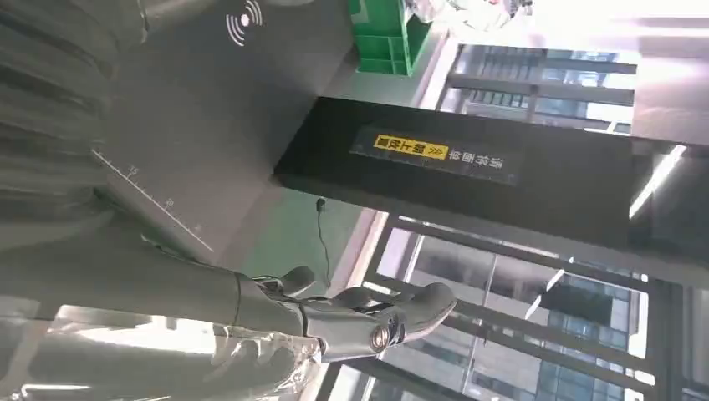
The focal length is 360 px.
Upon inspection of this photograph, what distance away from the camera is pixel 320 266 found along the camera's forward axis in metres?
0.76

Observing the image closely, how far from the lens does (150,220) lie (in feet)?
1.09
